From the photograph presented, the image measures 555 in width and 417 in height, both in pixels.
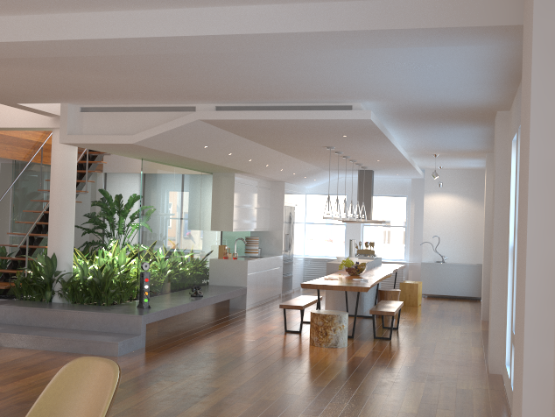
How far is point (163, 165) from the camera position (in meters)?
11.0

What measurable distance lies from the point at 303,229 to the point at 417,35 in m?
12.7

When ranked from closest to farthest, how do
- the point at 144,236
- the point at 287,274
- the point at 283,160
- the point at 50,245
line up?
the point at 50,245 < the point at 144,236 < the point at 283,160 < the point at 287,274

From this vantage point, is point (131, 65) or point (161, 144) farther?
point (161, 144)

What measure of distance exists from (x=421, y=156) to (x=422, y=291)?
377 centimetres

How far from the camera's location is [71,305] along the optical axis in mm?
9447

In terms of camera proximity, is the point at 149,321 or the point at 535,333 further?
the point at 149,321

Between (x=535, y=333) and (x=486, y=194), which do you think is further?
(x=486, y=194)

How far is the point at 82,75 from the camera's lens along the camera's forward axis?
6746 millimetres

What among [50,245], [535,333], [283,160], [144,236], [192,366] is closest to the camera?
[535,333]

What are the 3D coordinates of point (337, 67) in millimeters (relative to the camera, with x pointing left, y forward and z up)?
(-465, 6052, 1099)

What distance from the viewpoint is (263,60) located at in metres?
5.90

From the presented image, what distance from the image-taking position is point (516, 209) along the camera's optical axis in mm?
6542

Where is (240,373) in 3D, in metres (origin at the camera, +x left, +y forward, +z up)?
(0.36, 7.54, -1.60)

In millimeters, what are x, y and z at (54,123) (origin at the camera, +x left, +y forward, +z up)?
(2823, 9737, 1081)

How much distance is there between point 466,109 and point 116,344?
4.39 m

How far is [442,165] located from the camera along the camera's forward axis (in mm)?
15512

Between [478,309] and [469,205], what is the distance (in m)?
2.98

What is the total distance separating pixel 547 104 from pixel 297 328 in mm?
7688

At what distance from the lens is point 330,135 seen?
920 cm

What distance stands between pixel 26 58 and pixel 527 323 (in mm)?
4341

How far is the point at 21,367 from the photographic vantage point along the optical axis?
24.3ft

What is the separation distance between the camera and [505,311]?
7.77 meters
